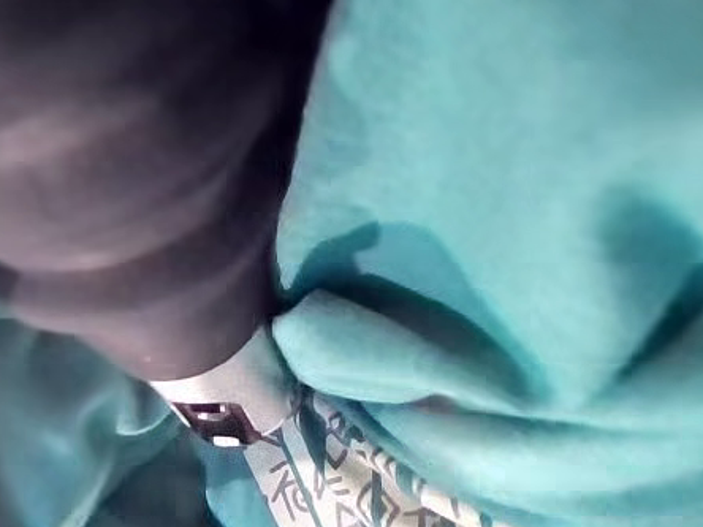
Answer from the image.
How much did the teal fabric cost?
Can't tell from the photo.
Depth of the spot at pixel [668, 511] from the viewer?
7.0 cm
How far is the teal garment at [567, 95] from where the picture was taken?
4.6 cm
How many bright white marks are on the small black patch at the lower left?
There are two bright white marks on it.
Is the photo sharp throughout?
No, much of it looks soft and blurry.
